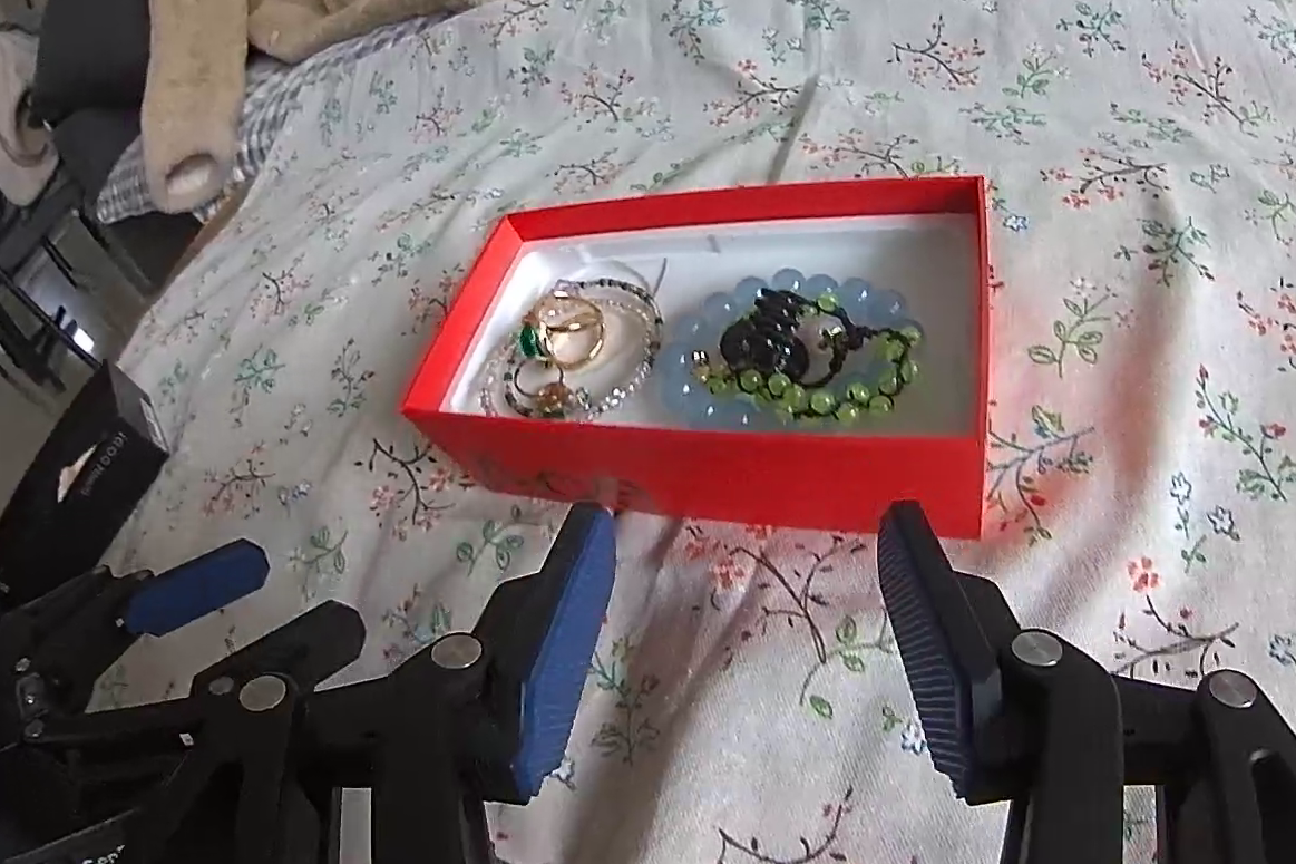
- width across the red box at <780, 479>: 10.8 centimetres.
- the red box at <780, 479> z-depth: 17.8 centimetres.
